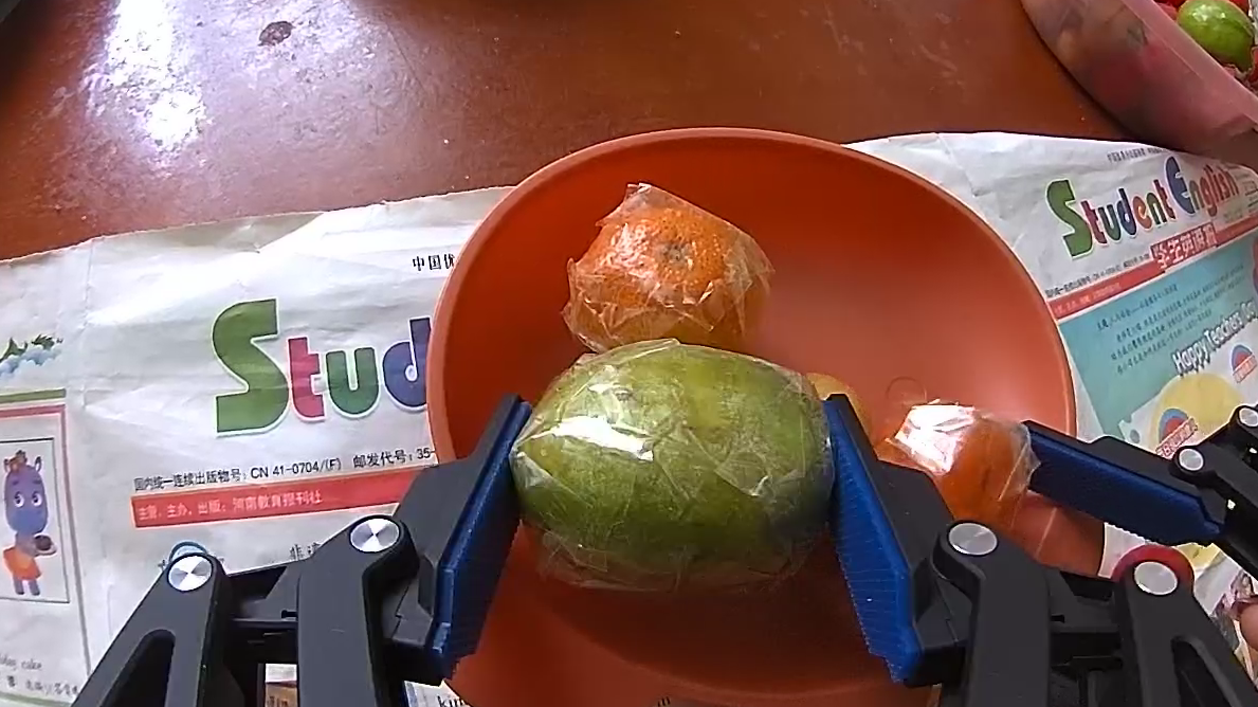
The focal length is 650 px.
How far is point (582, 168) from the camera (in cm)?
14.7
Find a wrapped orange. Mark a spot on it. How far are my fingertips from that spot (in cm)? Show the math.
Where the fingertips would meet: pixel (668, 428), depth ≈ 13.1 cm
Wrapped orange: pixel (667, 269), depth ≈ 12.5 cm
Ahead = object depth − fingertip depth = 12.5 − 13.1 = -0.6 cm
Right of the fingertips ≈ 0.0 cm
Down from the fingertips ≈ -3.3 cm
Distance = √(ahead² + right² + down²) = √((-0.6)² + 0.0² + (-3.3)²) = 3.4 cm
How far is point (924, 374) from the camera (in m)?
0.17
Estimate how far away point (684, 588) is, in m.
0.09
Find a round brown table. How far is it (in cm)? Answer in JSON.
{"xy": [460, 4], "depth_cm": 20.7}
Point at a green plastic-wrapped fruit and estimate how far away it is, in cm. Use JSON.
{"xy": [672, 465], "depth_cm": 8.9}
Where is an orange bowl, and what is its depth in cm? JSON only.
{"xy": [883, 237], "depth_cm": 17.4}
